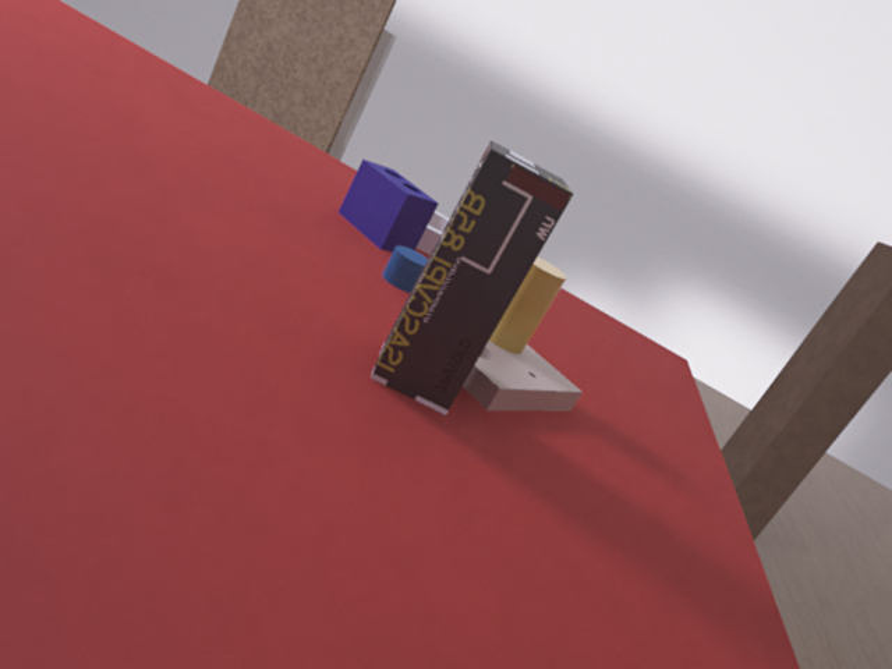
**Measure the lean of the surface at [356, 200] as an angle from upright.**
~0 deg

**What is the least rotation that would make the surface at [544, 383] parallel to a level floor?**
~2 deg

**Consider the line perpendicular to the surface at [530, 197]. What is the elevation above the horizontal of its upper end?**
~0 deg

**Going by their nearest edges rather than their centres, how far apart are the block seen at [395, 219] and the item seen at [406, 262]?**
~5.6 centimeters

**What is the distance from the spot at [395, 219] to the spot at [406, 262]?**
~8.8 centimeters

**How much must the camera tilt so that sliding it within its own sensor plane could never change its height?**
~71 deg

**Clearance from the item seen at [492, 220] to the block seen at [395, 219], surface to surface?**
~21.2 centimeters

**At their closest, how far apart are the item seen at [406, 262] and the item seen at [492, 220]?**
~12.5 centimeters

